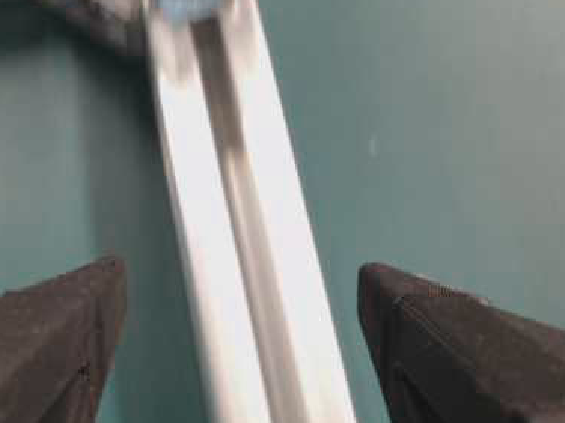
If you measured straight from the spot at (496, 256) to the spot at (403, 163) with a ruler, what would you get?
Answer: ~37 millimetres.
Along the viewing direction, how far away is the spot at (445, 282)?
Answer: ~256 millimetres.
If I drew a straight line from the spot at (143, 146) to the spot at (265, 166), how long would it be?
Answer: ~45 millimetres.
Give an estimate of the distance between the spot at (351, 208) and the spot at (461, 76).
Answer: ~57 millimetres.
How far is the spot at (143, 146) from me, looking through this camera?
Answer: ~267 millimetres.
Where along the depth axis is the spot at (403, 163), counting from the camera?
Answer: ~272 millimetres.
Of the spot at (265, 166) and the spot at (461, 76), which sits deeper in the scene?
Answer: The spot at (461, 76).
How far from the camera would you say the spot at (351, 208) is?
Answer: ~264 millimetres.
